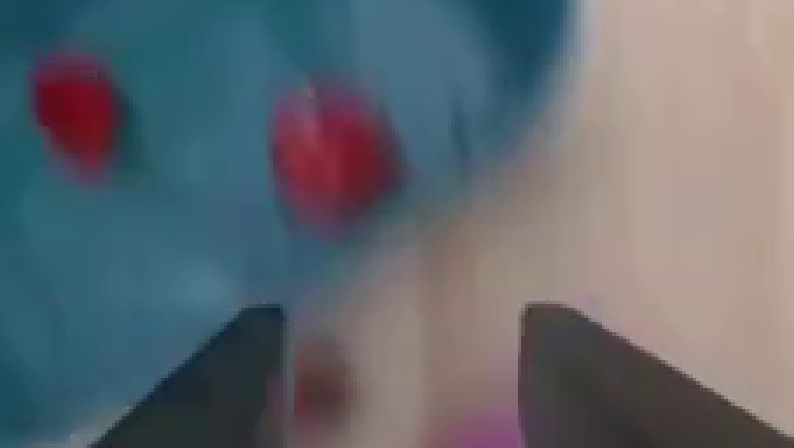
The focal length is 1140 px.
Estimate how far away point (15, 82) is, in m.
0.27
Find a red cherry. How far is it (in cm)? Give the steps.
Position in the image: (68, 89)
Edge pixels: (36, 64), (118, 146)
Size in the image = √((118 − 36)² + (146 − 64)²) = 116 px
Physical size ≈ 2.8 cm
Depth = focal length × physical size / size in the image = 1140 × 2.8 / 116 = 27.5 cm
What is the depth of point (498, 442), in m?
0.23
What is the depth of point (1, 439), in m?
0.22
